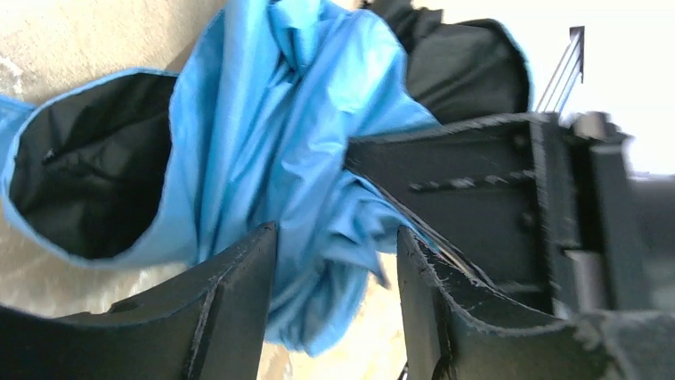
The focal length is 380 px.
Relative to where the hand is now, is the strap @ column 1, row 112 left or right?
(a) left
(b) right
(a)

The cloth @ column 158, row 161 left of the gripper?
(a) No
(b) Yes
(b)

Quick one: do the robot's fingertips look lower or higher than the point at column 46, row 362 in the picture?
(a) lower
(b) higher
(b)

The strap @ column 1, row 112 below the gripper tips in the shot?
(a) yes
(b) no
(b)

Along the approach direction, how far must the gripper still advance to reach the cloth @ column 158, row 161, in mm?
8mm

